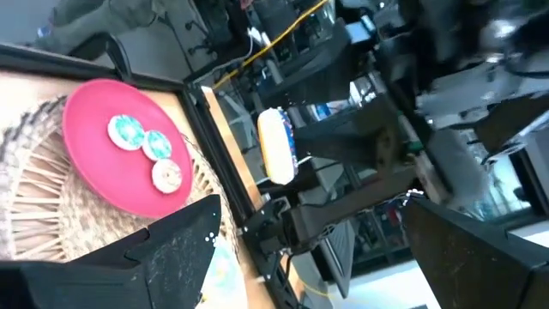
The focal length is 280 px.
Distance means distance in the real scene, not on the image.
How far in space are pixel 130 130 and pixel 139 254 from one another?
36.2cm

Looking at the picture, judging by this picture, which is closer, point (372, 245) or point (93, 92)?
point (93, 92)

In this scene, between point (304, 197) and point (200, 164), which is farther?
point (304, 197)

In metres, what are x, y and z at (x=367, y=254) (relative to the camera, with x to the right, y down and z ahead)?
(1.126, 1.209, 3.450)

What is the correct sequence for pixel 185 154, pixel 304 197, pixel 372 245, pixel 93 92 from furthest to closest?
pixel 372 245
pixel 304 197
pixel 185 154
pixel 93 92

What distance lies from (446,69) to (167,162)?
37.2 cm

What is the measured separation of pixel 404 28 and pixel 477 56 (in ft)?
0.163

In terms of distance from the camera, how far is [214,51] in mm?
2649

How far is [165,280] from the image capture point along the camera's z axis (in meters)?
0.063

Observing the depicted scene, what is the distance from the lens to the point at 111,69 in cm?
39.6

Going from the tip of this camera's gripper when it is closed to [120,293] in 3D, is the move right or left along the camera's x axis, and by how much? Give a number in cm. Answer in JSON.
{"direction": "left", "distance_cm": 3.7}

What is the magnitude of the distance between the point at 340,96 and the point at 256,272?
458mm

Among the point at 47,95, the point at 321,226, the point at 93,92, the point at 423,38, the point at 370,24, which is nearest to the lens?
the point at 423,38

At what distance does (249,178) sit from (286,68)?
42.6 cm

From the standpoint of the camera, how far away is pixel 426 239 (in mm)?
79

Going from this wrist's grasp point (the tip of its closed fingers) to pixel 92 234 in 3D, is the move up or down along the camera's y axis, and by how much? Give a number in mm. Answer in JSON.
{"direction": "down", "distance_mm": 63}

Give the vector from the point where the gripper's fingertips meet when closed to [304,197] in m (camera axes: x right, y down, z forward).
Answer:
(0.073, 0.102, 0.724)

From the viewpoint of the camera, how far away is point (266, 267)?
1.860 feet

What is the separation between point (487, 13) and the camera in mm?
120

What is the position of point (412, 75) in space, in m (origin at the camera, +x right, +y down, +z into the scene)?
(0.082, -0.049, 0.167)

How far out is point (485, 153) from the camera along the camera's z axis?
0.348 m

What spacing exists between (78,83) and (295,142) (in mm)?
336

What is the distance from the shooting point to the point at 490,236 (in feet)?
0.226

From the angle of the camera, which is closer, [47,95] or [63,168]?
[63,168]

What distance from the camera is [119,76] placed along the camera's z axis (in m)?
0.406

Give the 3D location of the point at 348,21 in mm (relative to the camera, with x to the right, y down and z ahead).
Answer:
(53, -101, 204)

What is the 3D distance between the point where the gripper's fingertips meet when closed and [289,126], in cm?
7.2
